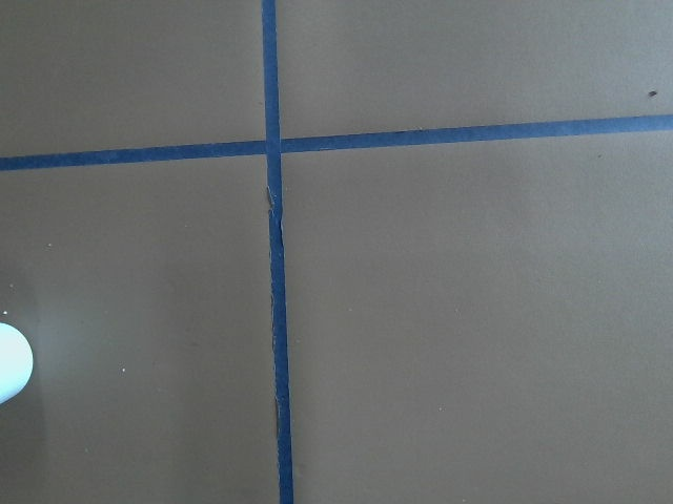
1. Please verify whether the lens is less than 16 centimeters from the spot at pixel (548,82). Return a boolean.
False
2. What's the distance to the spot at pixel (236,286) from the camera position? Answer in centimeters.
Approximately 34.9 centimeters.
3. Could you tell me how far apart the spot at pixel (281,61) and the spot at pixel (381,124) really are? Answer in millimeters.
Approximately 85 millimeters.
